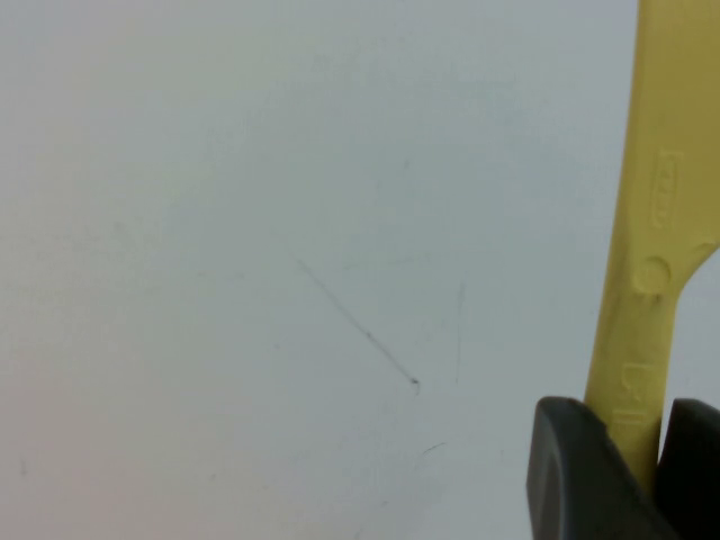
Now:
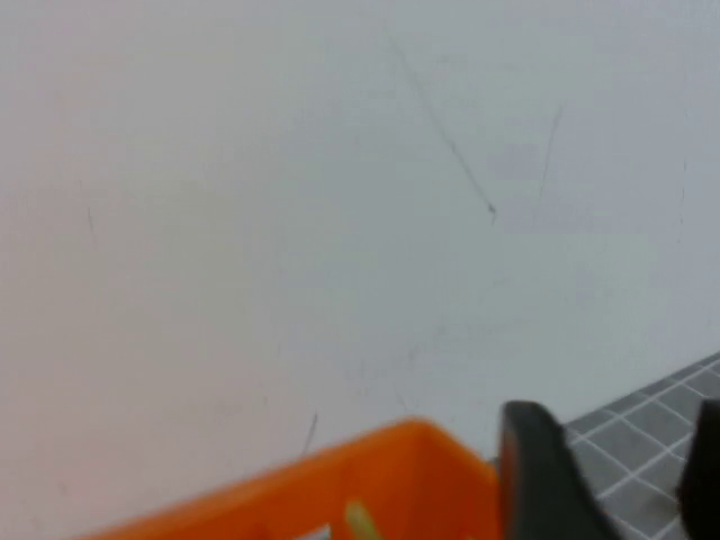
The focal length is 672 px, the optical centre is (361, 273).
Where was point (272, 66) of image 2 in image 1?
[191, 278]
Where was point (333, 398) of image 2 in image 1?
out of view
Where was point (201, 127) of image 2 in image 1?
[127, 342]
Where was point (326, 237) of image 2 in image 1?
[258, 423]
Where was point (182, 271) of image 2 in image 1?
[116, 481]
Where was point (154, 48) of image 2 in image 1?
[79, 281]
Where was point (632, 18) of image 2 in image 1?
[516, 187]
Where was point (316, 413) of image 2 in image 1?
out of view
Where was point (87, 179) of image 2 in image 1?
[18, 408]
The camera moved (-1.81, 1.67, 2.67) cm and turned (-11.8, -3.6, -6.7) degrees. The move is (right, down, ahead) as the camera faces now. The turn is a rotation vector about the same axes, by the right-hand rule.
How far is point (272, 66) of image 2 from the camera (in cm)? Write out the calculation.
In image 1: (191, 278)
Lens distortion: small
With the camera's turn undone = (191, 278) rotated by (11.8, 3.6, 6.7) degrees = (241, 121)
Disparity in y = 121 − 66 = 55 px
Pixels from centre = 121 − 273 = -152 px
Depth = (focal length × move down − pixels from centre × move ahead) ÷ disparity = (672 × 1.67 − (-152) × 2.67) ÷ 55 = (1122.24 − (-405.84)) ÷ 55 = 1528.08 ÷ 55 = 27.8 cm
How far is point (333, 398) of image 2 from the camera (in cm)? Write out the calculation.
In image 1: out of view, so can't triangulate
Depth ≈ 37.6 cm
